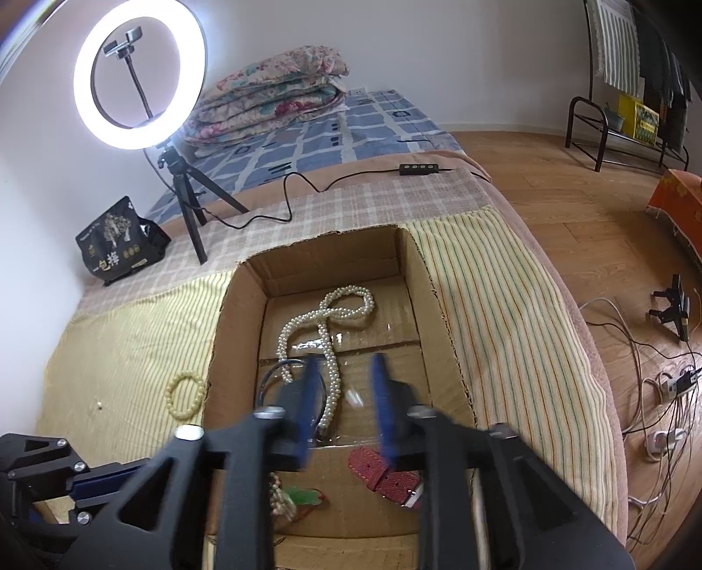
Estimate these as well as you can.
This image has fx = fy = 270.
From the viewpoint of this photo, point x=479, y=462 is 2.3in away.
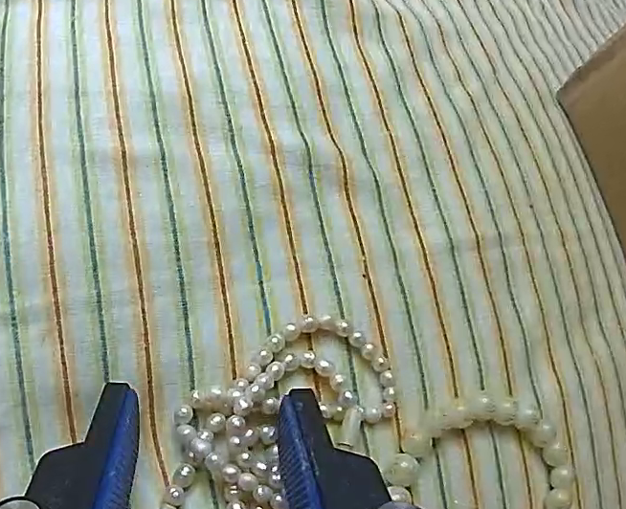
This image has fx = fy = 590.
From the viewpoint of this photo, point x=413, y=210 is 6.2in away.
